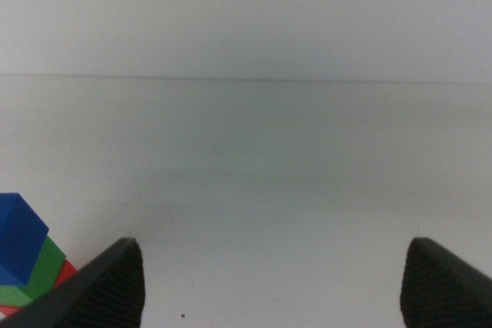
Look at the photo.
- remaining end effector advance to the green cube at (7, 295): 18.1 cm.
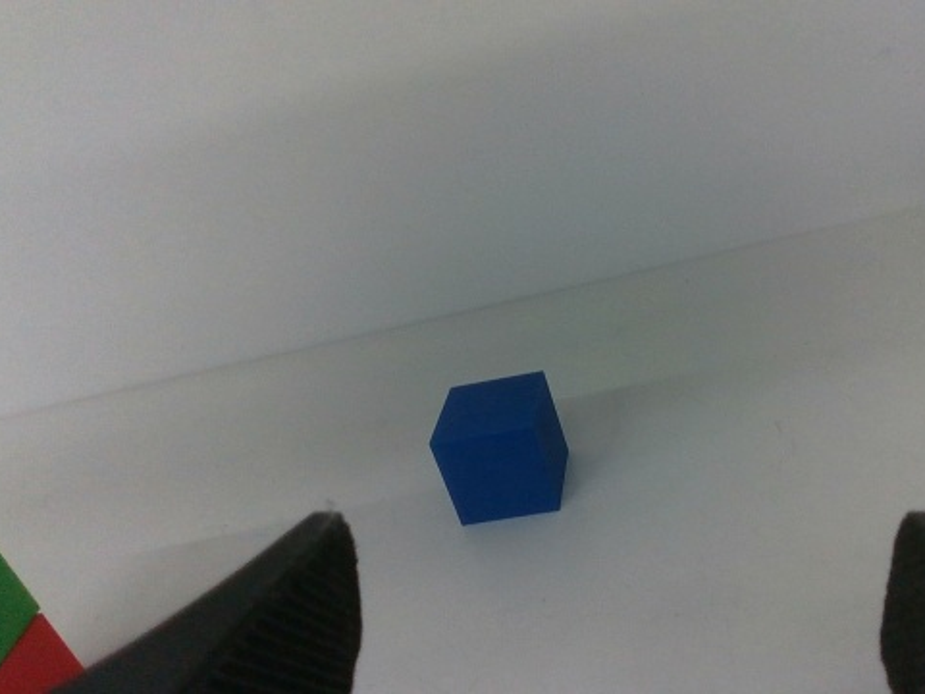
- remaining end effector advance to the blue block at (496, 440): 25.7 cm.
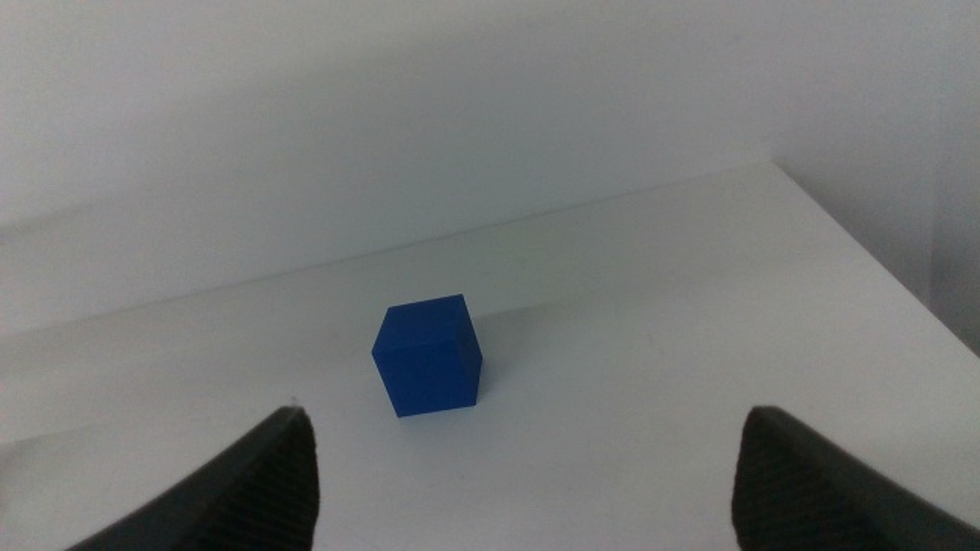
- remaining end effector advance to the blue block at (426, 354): 25.8 cm.
